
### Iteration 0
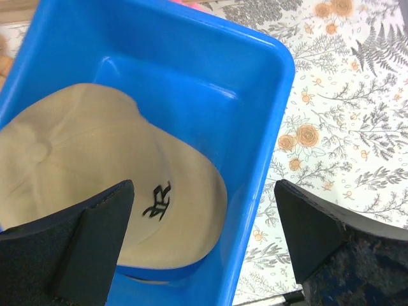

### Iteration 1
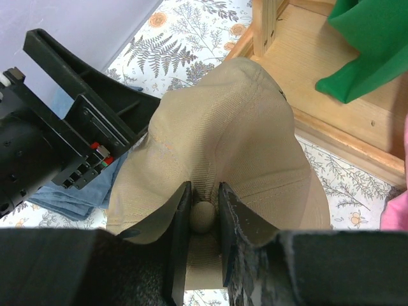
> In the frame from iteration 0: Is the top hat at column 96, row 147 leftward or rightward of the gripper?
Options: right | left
left
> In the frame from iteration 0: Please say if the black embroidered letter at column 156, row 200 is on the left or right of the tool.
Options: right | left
left
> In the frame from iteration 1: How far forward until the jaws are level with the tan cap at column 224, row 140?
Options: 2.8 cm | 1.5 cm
2.8 cm
